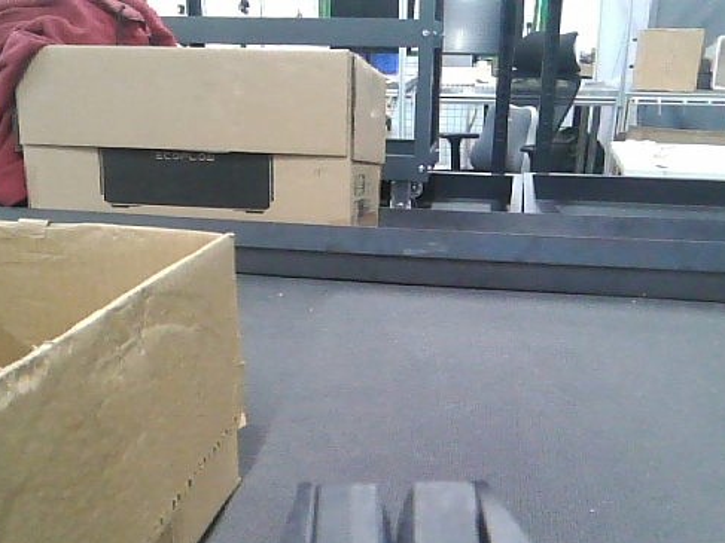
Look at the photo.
How wide does the carton near [206, 133] measure, in metres? Number only. Answer: 0.220
how far away is the red garment near [5, 30] from the carton near [206, 133]
[metres] Number only. Answer: 0.317
What's the camera depth reading for the red garment, in metres? Number only. Answer: 1.018
From the image, estimate how long the carton near [206, 133] really is. [metres] Number only. Answer: 0.514
